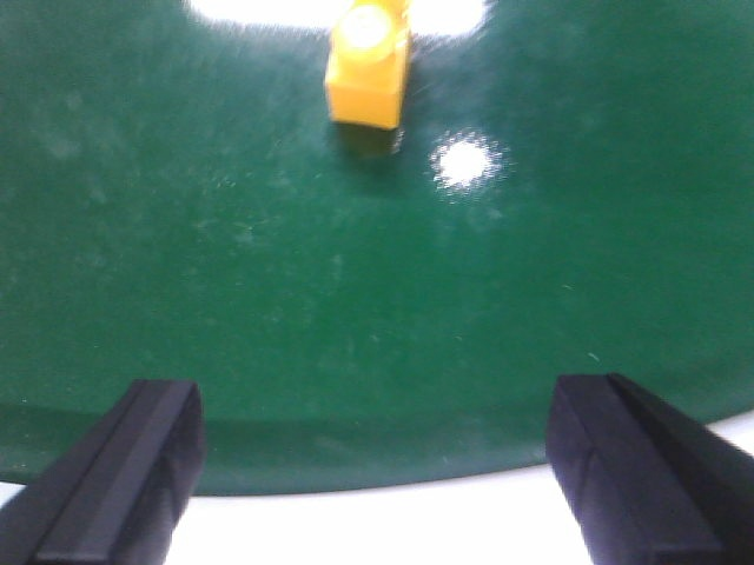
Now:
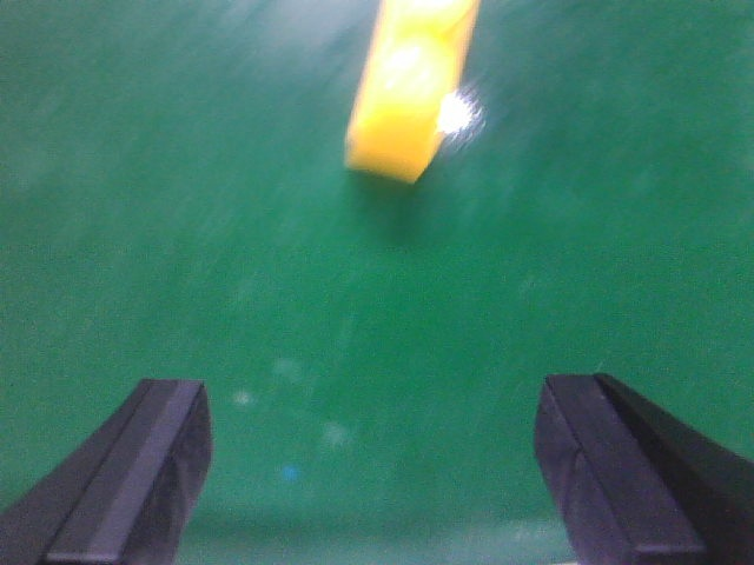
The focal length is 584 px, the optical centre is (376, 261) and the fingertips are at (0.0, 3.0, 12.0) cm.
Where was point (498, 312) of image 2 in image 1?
[472, 243]
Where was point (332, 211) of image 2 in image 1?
[319, 160]
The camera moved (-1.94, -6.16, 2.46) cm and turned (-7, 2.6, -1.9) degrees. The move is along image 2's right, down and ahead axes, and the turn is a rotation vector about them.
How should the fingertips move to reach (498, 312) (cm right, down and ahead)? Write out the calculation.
Match in image 1: (472, 243)
Lens distortion: small
Corrected for the turn = (472, 243) rotated by (7, -2.6, 1.9) degrees = (448, 174)
Disparity in y = 174 - 312 = -138 px
Pixels from centre = 174 - 261 = -87 px
Depth = (focal length * move down - pixels from centre * move ahead) / disparity = (584 * (-6.16) - (-87) * 2.46) / (-138) = (-3597.44 - (-214.02)) / (-138) = -3383.42 / (-138) = 24.5 cm
Right of the camera = (x - centre x) * depth / focal length = (498 - 376) * 24.5 / 584 = 5.1 cm
Down from the camera = (y - centre y) * depth / focal length = (312 - 261) * 24.5 / 584 = 2.1 cm
From the fingertips = (right, down, depth) - fingertips = (5.1, 2.1, 24.5) - (0.0, 3.0, 12.0) = (5.1, -0.9, 12.5) cm
If I closed now, would that point be between the fingertips? no
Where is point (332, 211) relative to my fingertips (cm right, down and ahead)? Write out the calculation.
Match in image 1: (319, 160)
Lens distortion: small
Corrected for the turn = (319, 160) rotated by (7, -2.6, 1.9) degrees = (295, 81)
Disparity in y = 81 - 211 = -130 px
Pixels from centre = 81 - 261 = -180 px
Depth = (focal length * move down - pixels from centre * move ahead) / disparity = (584 * (-6.16) - (-180) * 2.46) / (-130) = (-3597.44 - (-442.8)) / (-130) = -3154.64 / (-130) = 24.3 cm
Right of the camera = (x - centre x) * depth / focal length = (332 - 376) * 24.3 / 584 = -1.8 cm
Down from the camera = (y - centre y) * depth / focal length = (211 - 261) * 24.3 / 584 = -2.1 cm
From the fingertips = (right, down, depth) - fingertips = (-1.8, -2.1, 24.3) - (0.0, 3.0, 12.0) = (-1.8, -5.1, 12.3) cm
If I closed now, would that point be between the fingertips? no
